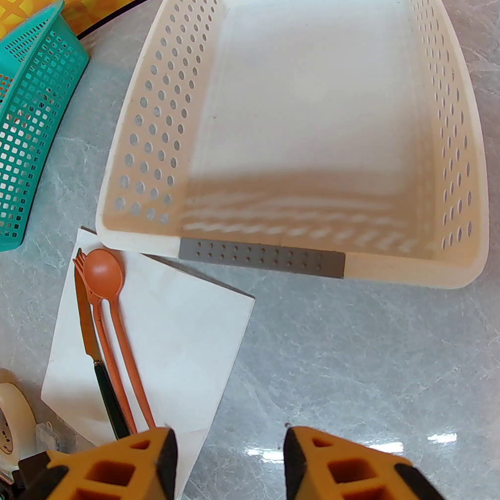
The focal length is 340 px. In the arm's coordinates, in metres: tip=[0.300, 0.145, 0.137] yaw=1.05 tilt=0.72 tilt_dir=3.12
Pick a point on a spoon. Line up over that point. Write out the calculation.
Spoon: at (103, 269)
Spot straight below the gripper: (304, 365)
Error right in the image ≈ -0.165 m
Error up in the image ≈ 0.073 m
Image right, in the arm's axes = (cos(yaw), sin(yaw)) = (cos(1.05), sin(1.05)) = (0.498, 0.867)
Image up, in the arm's axes = (-sin(yaw), cos(yaw)) = (-0.867, 0.498)
Move = error right × image right + error up × image up = -0.165 × (0.498, 0.867) + 0.073 × (-0.867, 0.498) = (-0.145, -0.107) m
Goal = tip + move = (0.300, 0.145) + (-0.145, -0.107) = (0.155, 0.038) m
Distance to move = √((-0.145)² + (-0.107)²) = 0.180 m
Lined up already (within 0.02 m)? 0.180 ≥ 0.02, so no
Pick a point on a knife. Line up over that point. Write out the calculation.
Knife: at (118, 428)
Spot straight below the gripper: (304, 365)
Error right in the image ≈ -0.161 m
Error up in the image ≈ -0.069 m
Image right, in the arm's axes = (cos(yaw), sin(yaw)) = (cos(1.05), sin(1.05)) = (0.498, 0.867)
Image up, in the arm's axes = (-sin(yaw), cos(yaw)) = (-0.867, 0.498)
Move = error right × image right + error up × image up = -0.161 × (0.498, 0.867) + (-0.069) × (-0.867, 0.498) = (-0.020, -0.174) m
Goal = tip + move = (0.300, 0.145) + (-0.020, -0.174) = (0.280, -0.029) m
Distance to move = √((-0.020)² + (-0.174)²) = 0.175 m
Lined up already (within 0.02 m)? 0.175 ≥ 0.02, so no
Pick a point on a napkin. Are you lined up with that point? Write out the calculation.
Napkin: at (184, 322)
Spot straight below the gripper: (304, 365)
Error right in the image ≈ -0.091 m
Error up in the image ≈ 0.030 m
Image right, in the arm's axes = (cos(yaw), sin(yaw)) = (cos(1.05), sin(1.05)) = (0.498, 0.867)
Image up, in the arm's axes = (-sin(yaw), cos(yaw)) = (-0.867, 0.498)
Move = error right × image right + error up × image up = -0.091 × (0.498, 0.867) + 0.030 × (-0.867, 0.498) = (-0.071, -0.064) m
Goal = tip + move = (0.300, 0.145) + (-0.071, -0.064) = (0.229, 0.081) m
Distance to move = √((-0.071)² + (-0.064)²) = 0.096 m
Lined up (within 0.02 m)? 0.096 ≥ 0.02, so no
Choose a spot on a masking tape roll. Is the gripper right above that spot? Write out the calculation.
Masking tape roll: at (11, 424)
Spot straight below the gripper: (304, 365)
Error right in the image ≈ -0.331 m
Error up in the image ≈ -0.109 m
Image right, in the arm's axes = (cos(yaw), sin(yaw)) = (cos(1.05), sin(1.05)) = (0.498, 0.867)
Image up, in the arm's axes = (-sin(yaw), cos(yaw)) = (-0.867, 0.498)
Move = error right × image right + error up × image up = -0.331 × (0.498, 0.867) + (-0.109) × (-0.867, 0.498) = (-0.070, -0.341) m
Goal = tip + move = (0.300, 0.145) + (-0.070, -0.341) = (0.230, -0.196) m
Distance to move = √((-0.070)² + (-0.341)²) = 0.348 m
Lined up (within 0.02 m)? 0.348 ≥ 0.02, so no
